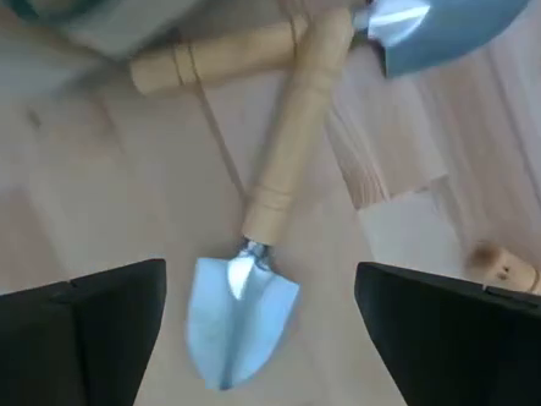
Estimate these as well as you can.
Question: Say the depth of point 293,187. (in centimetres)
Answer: approx. 17.1 centimetres

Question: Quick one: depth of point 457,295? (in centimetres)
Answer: approx. 7.4 centimetres

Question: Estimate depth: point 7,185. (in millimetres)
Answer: approx. 166 millimetres

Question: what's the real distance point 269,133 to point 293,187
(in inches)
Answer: approx. 1.0 inches

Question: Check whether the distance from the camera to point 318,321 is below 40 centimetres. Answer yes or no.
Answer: yes

